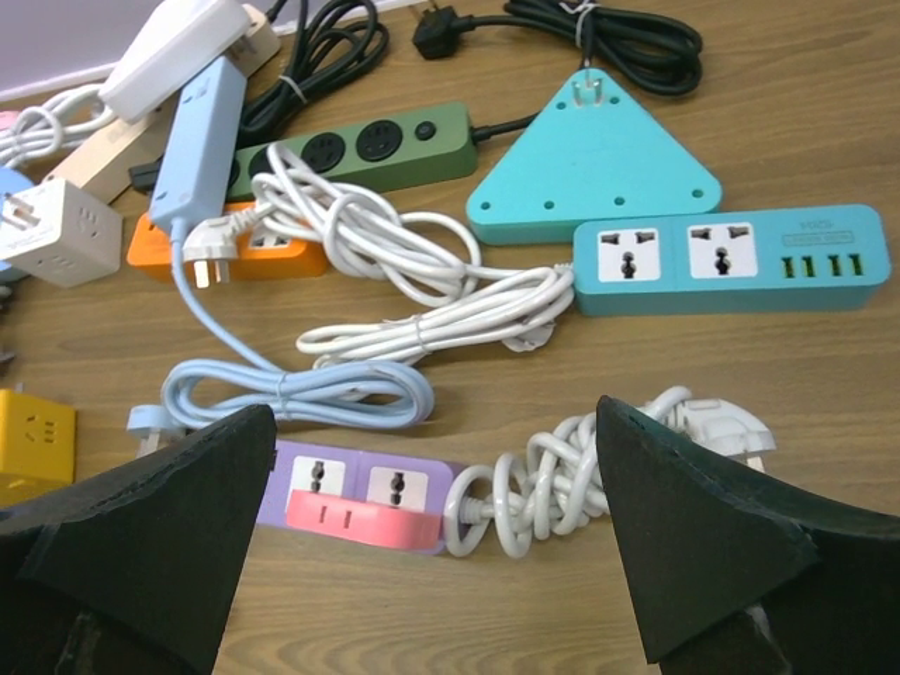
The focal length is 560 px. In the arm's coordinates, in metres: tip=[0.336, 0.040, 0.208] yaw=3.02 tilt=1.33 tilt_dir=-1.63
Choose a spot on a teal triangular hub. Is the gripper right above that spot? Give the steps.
Teal triangular hub: pixel (595, 158)
Going straight down, the gripper lands at: (525, 504)
Gap right in the picture ≈ 0.060 m
Gap up in the picture ≈ 0.205 m
Picture right, in the arm's axes = (cos(yaw), sin(yaw)) = (cos(3.02), sin(3.02)) = (-0.993, 0.121)
Picture up, in the arm's axes = (-sin(yaw), cos(yaw)) = (-0.121, -0.993)
Move = gap right * picture right + gap up * picture up = 0.060 * (-0.993, 0.121) + 0.205 * (-0.121, -0.993) = (-0.084, -0.196) m
Target = tip + move = (0.336, 0.040) + (-0.084, -0.196) = (0.252, -0.156) m
Distance to move = sqrt((-0.084)^2 + (-0.196)^2) = 0.213 m
Lined up (within 0.02 m)? 0.213 >= 0.02, so no
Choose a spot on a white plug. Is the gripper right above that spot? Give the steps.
White plug: pixel (61, 235)
Going straight down, the gripper lands at: (525, 504)
Gap right in the picture ≈ -0.331 m
Gap up in the picture ≈ 0.208 m
Picture right, in the arm's axes = (cos(yaw), sin(yaw)) = (cos(3.02), sin(3.02)) = (-0.993, 0.121)
Picture up, in the arm's axes = (-sin(yaw), cos(yaw)) = (-0.121, -0.993)
Move = gap right * picture right + gap up * picture up = -0.331 * (-0.993, 0.121) + 0.208 * (-0.121, -0.993) = (0.304, -0.247) m
Target = tip + move = (0.336, 0.040) + (0.304, -0.247) = (0.640, -0.207) m
Distance to move = sqrt(0.304^2 + (-0.247)^2) = 0.392 m
Lined up (within 0.02 m)? 0.392 >= 0.02, so no
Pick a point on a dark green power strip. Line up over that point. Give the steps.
Dark green power strip: pixel (423, 146)
Going straight down, the gripper lands at: (525, 504)
Gap right in the picture ≈ -0.053 m
Gap up in the picture ≈ 0.245 m
Picture right, in the arm's axes = (cos(yaw), sin(yaw)) = (cos(3.02), sin(3.02)) = (-0.993, 0.121)
Picture up, in the arm's axes = (-sin(yaw), cos(yaw)) = (-0.121, -0.993)
Move = gap right * picture right + gap up * picture up = -0.053 * (-0.993, 0.121) + 0.245 * (-0.121, -0.993) = (0.023, -0.250) m
Target = tip + move = (0.336, 0.040) + (0.023, -0.250) = (0.359, -0.210) m
Distance to move = sqrt(0.023^2 + (-0.250)^2) = 0.251 m
Lined up already (within 0.02 m)? 0.251 >= 0.02, so no
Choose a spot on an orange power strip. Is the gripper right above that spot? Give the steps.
Orange power strip: pixel (270, 256)
Going straight down, the gripper lands at: (525, 504)
Gap right in the picture ≈ -0.167 m
Gap up in the picture ≈ 0.177 m
Picture right, in the arm's axes = (cos(yaw), sin(yaw)) = (cos(3.02), sin(3.02)) = (-0.993, 0.121)
Picture up, in the arm's axes = (-sin(yaw), cos(yaw)) = (-0.121, -0.993)
Move = gap right * picture right + gap up * picture up = -0.167 * (-0.993, 0.121) + 0.177 * (-0.121, -0.993) = (0.144, -0.196) m
Target = tip + move = (0.336, 0.040) + (0.144, -0.196) = (0.480, -0.156) m
Distance to move = sqrt(0.144^2 + (-0.196)^2) = 0.243 m
Lined up (within 0.02 m)? 0.243 >= 0.02, so no
